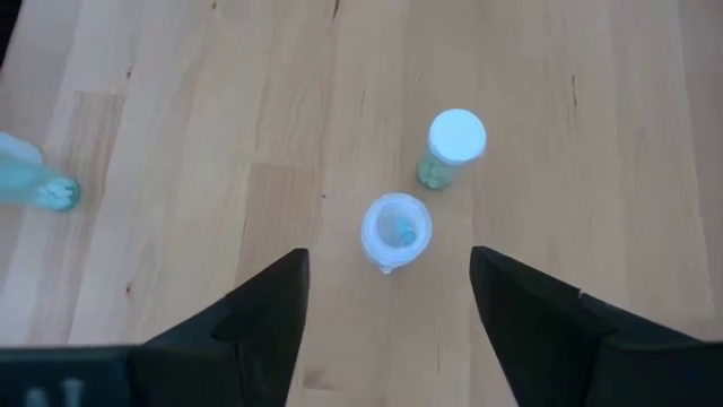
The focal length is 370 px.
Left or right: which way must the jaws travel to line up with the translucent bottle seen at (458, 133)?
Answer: Right.
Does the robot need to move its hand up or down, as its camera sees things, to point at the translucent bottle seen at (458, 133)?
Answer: Up.
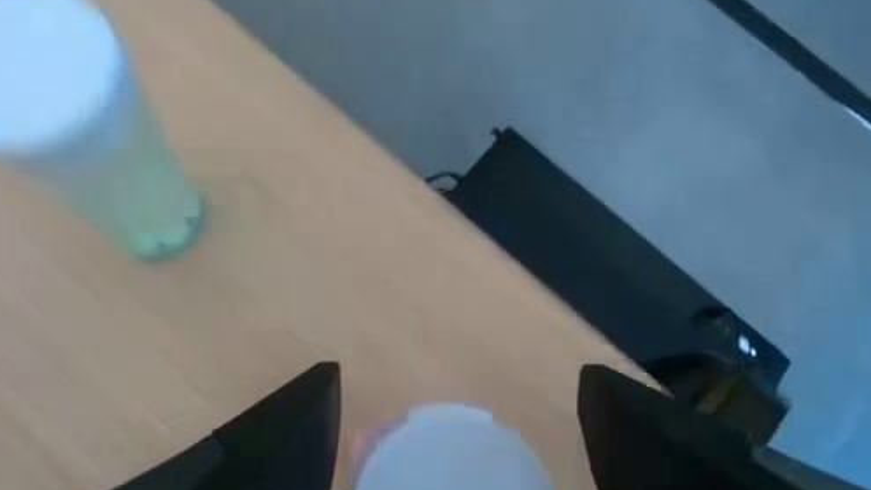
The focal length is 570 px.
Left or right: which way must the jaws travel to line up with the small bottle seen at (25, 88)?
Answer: Left.
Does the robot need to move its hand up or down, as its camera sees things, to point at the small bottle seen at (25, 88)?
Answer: Up.
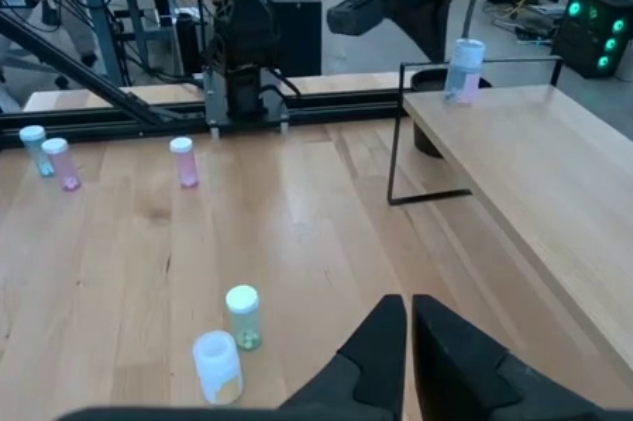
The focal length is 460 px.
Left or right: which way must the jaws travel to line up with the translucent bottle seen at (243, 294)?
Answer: Left.
